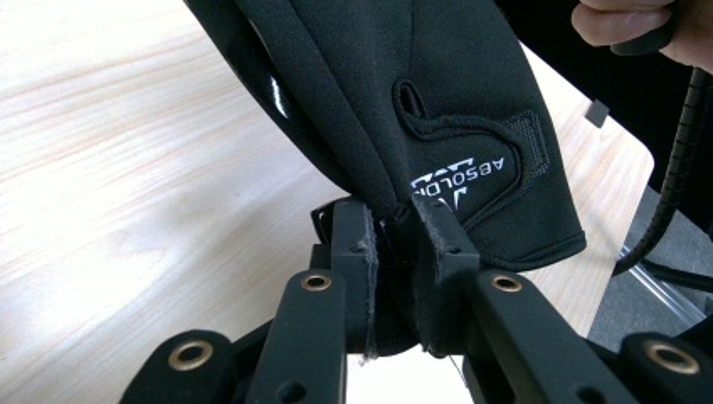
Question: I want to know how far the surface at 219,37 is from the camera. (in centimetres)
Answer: It's roughly 8.3 cm from the lens.

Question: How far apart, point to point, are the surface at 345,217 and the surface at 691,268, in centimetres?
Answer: It comes to 172.2 cm.

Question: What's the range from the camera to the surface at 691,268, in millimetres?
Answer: It's 1300 mm away.

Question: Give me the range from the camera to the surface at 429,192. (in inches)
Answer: Looks like 4.6 in.

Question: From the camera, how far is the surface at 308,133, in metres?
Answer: It's roughly 0.094 m from the lens.

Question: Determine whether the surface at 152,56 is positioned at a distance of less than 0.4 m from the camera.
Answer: yep

